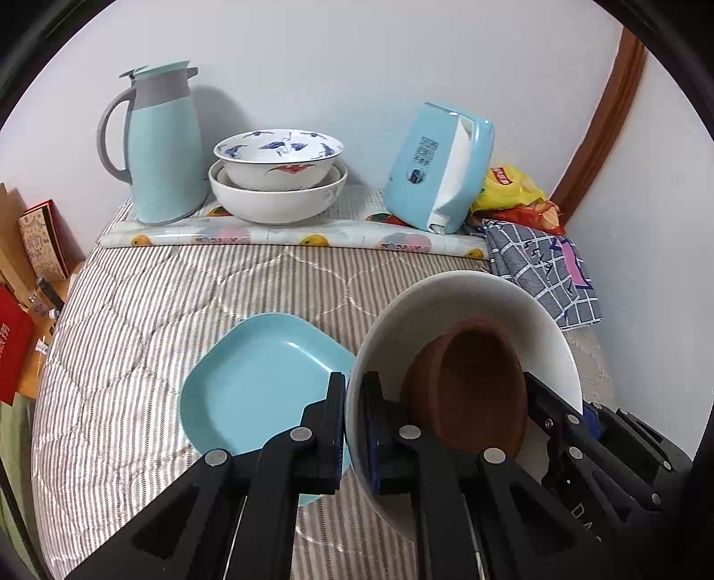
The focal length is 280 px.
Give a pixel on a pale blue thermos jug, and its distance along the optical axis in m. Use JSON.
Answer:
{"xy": [156, 143], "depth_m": 0.235}

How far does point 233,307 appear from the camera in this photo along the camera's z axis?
278 millimetres

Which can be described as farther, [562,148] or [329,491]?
[562,148]

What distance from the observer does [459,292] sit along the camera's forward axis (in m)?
0.12

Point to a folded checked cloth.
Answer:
[545, 272]

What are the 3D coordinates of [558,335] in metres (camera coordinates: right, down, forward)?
(0.108, 0.013, 0.114)

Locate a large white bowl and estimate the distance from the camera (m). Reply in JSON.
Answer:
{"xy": [469, 308], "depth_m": 0.131}

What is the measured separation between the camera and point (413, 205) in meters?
0.39

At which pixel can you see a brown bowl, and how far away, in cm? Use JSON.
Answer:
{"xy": [469, 388], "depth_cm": 12.6}

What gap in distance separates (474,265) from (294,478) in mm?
416

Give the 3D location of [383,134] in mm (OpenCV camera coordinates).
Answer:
(55, -313, 414)

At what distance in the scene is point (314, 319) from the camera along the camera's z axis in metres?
0.29

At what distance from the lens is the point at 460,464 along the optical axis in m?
0.07

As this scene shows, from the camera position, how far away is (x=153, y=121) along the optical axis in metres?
0.21

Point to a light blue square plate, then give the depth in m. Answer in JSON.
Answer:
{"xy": [263, 379], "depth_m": 0.226}

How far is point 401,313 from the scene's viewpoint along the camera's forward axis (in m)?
0.11

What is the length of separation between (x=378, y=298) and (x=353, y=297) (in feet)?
0.10

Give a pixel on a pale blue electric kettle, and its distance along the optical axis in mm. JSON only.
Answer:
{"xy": [440, 170], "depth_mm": 333}

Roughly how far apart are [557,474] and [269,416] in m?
0.21

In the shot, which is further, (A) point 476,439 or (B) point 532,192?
(B) point 532,192

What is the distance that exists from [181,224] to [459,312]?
1.193 ft

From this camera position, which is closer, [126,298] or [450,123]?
[126,298]

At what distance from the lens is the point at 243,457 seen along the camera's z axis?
0.229 feet
